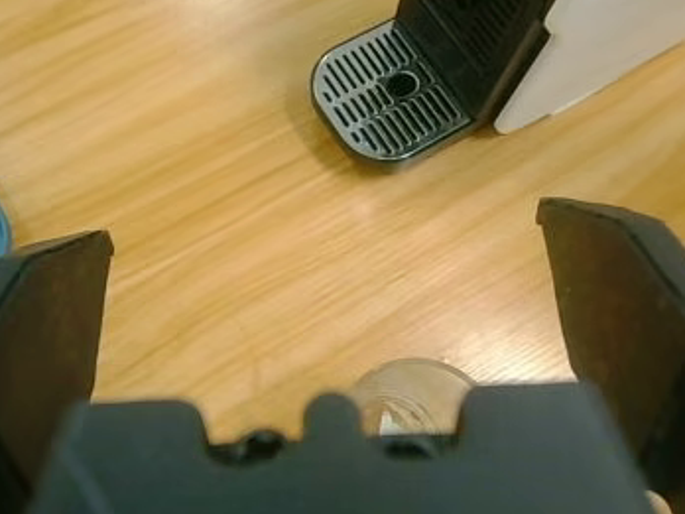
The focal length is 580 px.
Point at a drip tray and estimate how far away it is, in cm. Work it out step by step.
Position in the image: (378, 95)
Edges: (341, 44), (424, 152)
Apparent size = √((424 − 341)² + (152 − 44)²) = 136 px
Real size ≈ 8.3 cm
Depth = focal length × real size / apparent size = 580 × 8.3 / 136 = 35.4 cm
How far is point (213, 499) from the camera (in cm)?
5.0
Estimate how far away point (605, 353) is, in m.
0.10
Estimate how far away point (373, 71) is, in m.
0.35
